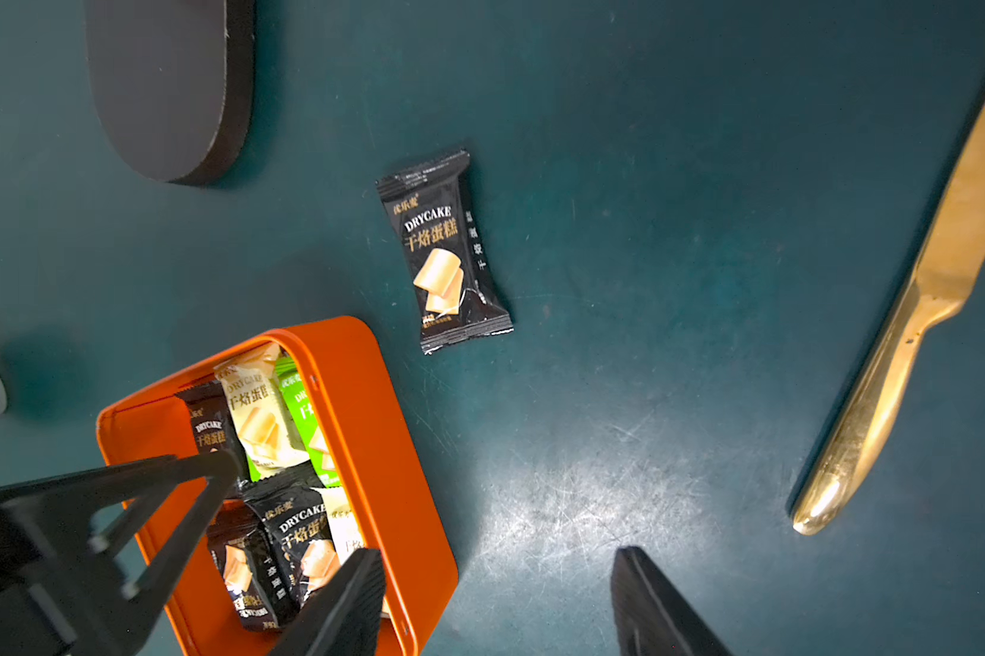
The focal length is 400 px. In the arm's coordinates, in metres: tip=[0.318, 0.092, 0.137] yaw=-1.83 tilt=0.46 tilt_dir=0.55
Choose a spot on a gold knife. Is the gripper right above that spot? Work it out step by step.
Gold knife: at (918, 292)
Going straight down, the gripper lands at: (574, 418)
Offset right in the image ≈ 0.129 m
Offset up in the image ≈ 0.063 m
Image right, in the arm's axes = (cos(yaw), sin(yaw)) = (cos(-1.83), sin(-1.83)) = (-0.256, -0.967)
Image up, in the arm's axes = (-sin(yaw), cos(yaw)) = (0.967, -0.256)
Move = offset right · image right + offset up · image up = 0.129 · (-0.256, -0.967) + 0.063 · (0.967, -0.256) = (0.028, -0.141) m
Target = tip + move = (0.318, 0.092) + (0.028, -0.141) = (0.346, -0.049) m
Distance to move = √(0.028² + (-0.141)²) = 0.144 m
Lined up (within 0.02 m)? 0.144 ≥ 0.02, so no
